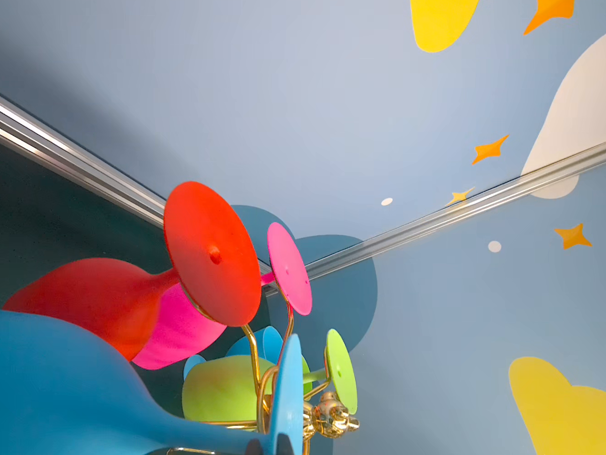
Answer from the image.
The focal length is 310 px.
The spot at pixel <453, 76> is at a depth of 0.478 m.
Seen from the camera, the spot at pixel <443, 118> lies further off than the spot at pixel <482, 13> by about 0.131 m.
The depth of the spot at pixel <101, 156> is 0.414 m.
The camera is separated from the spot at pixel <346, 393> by 0.268 m.
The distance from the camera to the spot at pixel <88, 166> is 0.376 m.
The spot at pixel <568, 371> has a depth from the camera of 0.640 m.
